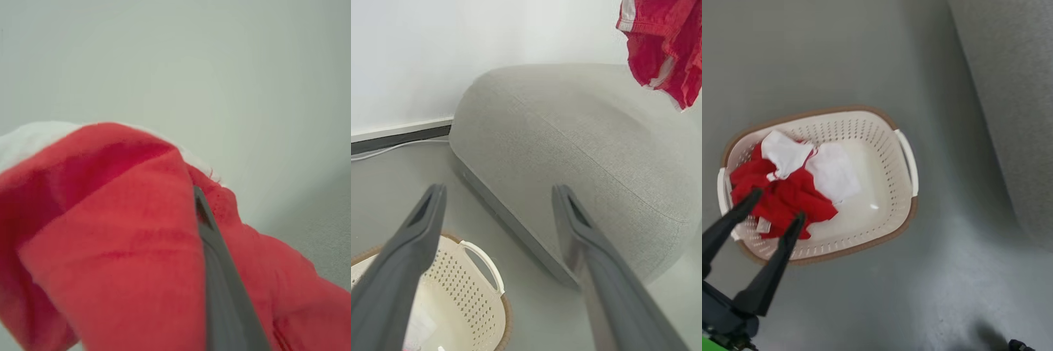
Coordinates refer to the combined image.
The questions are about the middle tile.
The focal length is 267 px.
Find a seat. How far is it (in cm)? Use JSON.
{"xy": [587, 154], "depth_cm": 44.4}
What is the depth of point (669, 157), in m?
0.481
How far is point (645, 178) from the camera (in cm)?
42.4
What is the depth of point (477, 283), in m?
0.423
